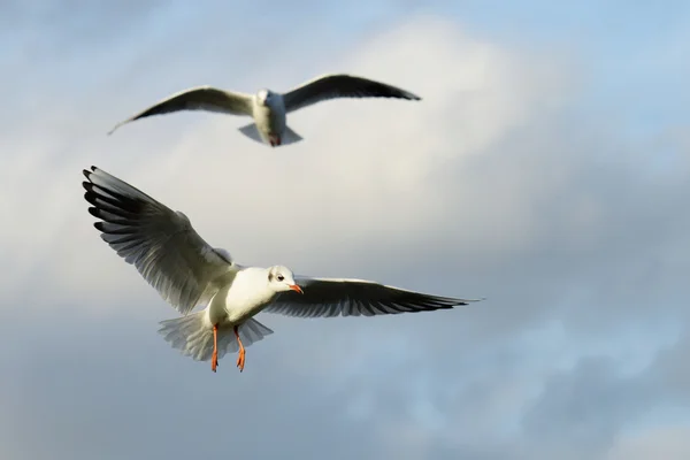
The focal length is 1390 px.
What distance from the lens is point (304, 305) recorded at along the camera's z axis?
1519 centimetres

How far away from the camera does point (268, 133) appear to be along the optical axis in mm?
20078

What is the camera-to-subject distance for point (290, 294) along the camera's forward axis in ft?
49.6

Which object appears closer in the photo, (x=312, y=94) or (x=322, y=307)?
(x=322, y=307)

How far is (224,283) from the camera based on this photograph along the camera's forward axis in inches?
553

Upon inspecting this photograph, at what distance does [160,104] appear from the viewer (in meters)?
21.1

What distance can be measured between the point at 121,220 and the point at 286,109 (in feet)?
26.9

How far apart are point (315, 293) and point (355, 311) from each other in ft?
1.71

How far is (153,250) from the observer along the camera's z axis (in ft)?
44.2

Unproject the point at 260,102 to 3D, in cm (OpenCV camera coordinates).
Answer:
(-121, -182, 1992)

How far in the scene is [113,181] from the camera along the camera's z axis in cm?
1297

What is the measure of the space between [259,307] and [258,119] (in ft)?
22.8

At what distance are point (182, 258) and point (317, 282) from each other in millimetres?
1459

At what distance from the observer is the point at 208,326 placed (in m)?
14.2

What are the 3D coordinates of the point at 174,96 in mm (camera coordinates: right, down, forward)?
(-2564, -2012, 20891)

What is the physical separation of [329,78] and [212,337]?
7323 mm

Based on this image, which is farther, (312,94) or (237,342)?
(312,94)

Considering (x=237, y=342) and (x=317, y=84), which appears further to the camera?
(x=317, y=84)

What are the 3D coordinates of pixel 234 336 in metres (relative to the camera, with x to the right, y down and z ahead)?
(-1.16, 1.11, 14.50)

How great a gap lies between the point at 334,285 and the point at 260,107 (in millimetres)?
5959

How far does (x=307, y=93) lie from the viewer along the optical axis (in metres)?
21.0
